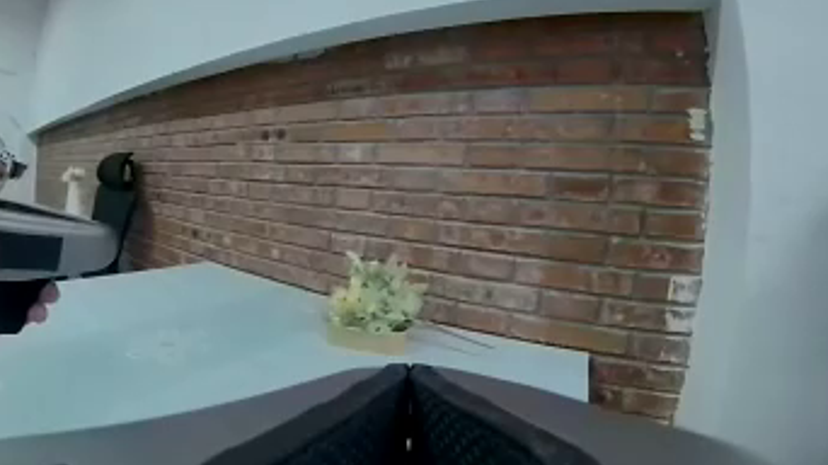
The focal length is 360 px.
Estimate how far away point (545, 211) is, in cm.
70.2
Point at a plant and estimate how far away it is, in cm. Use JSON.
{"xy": [378, 299], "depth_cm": 66.3}
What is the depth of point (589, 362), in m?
0.642
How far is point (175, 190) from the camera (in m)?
1.318
